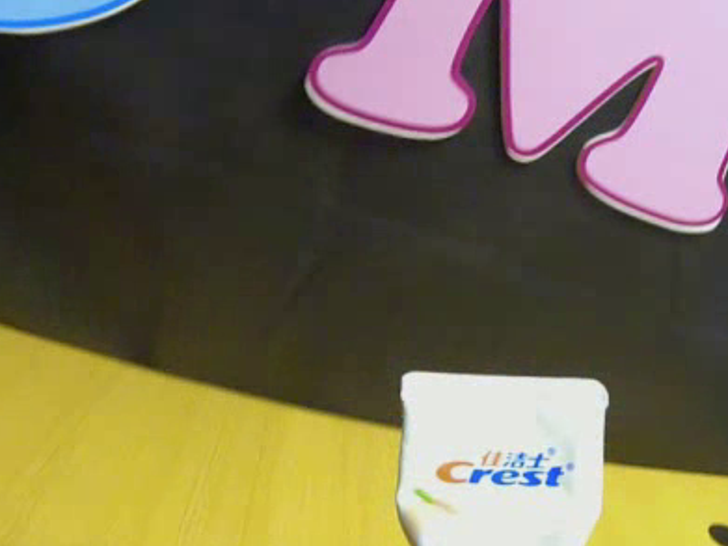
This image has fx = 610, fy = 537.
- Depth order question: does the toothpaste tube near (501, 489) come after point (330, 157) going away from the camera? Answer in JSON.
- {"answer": false}
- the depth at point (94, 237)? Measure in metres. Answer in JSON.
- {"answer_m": 0.485}
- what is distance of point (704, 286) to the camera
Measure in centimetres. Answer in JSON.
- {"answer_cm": 48.2}
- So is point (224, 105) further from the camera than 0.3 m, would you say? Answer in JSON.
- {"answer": true}
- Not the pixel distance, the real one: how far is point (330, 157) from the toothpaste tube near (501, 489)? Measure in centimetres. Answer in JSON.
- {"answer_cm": 36.4}
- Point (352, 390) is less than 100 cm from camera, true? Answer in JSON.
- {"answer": true}
